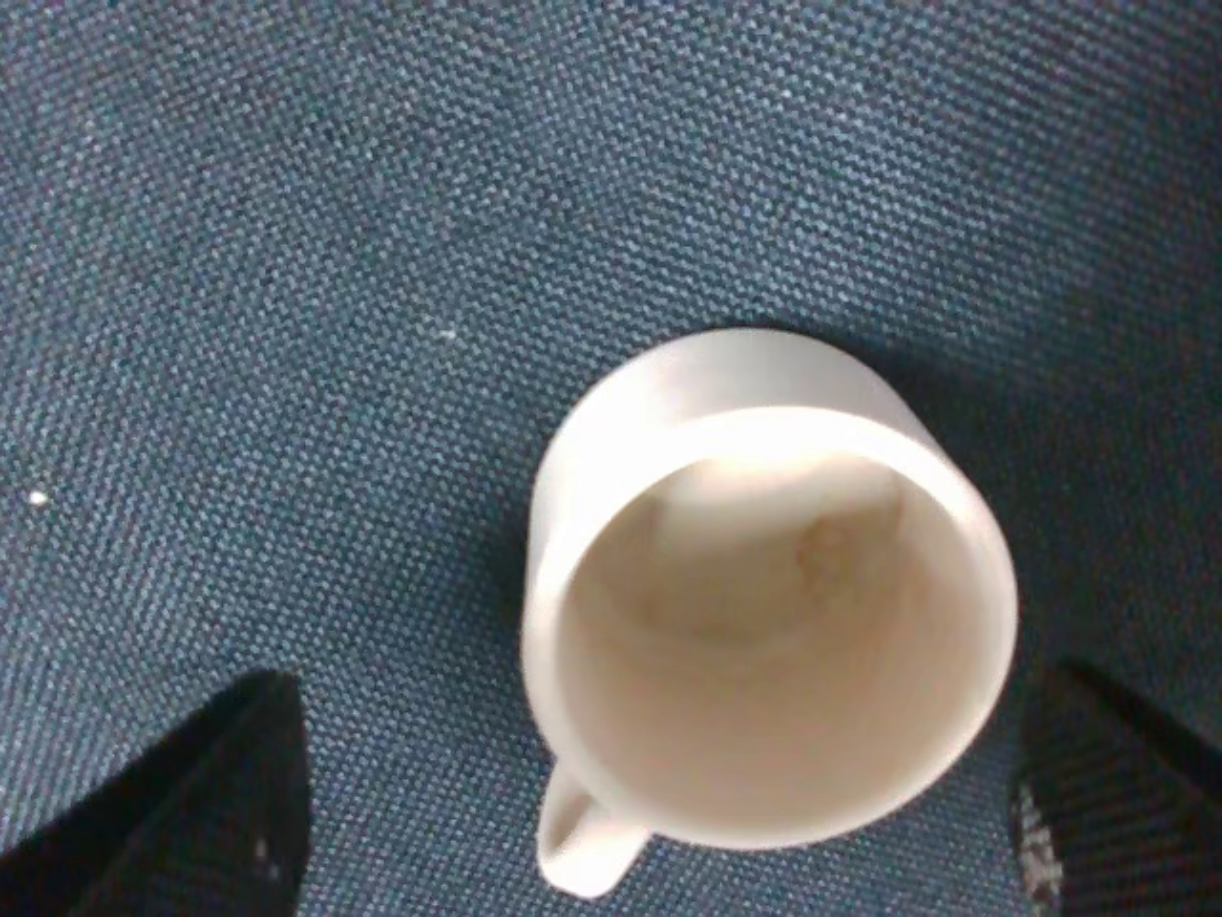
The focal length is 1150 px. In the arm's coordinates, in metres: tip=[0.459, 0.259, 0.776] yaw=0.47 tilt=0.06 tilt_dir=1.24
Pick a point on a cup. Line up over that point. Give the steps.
Cup: at (770, 619)
Going straight down, the gripper lands at: (634, 603)
Error right in the image ≈ 0.019 m
Error up in the image ≈ -0.004 m
Image right, in the arm's axes = (cos(yaw), sin(yaw)) = (cos(0.47), sin(0.47)) = (0.892, 0.453)
Image up, in the arm's axes = (-sin(yaw), cos(yaw)) = (-0.453, 0.892)
Move = error right * image right + error up * image up = 0.019 * (0.892, 0.453) + (-0.004) * (-0.453, 0.892) = (0.019, 0.005) m
Goal = tip + move = (0.459, 0.259) + (0.019, 0.005) = (0.478, 0.264) m
Length of the move = sqrt(0.019^2 + 0.005^2) = 0.01965 m
Lined up already (within 0.02 m)? 0.01965 < 0.02, so yes
